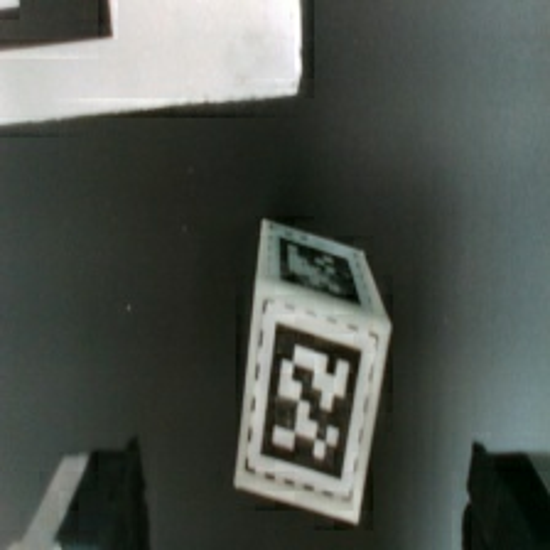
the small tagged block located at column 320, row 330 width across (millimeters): 30
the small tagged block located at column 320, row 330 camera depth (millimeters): 86
